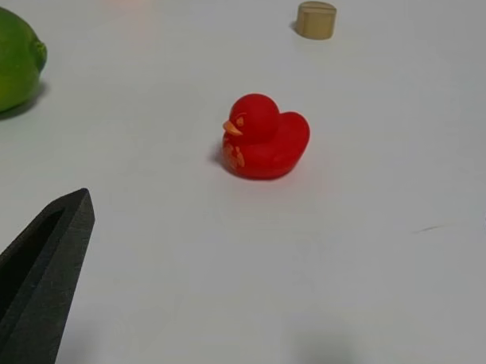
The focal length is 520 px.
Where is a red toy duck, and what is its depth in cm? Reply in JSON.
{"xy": [266, 137], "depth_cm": 27.6}
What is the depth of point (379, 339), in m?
0.21
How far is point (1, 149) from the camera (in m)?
0.29
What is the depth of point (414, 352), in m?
0.21
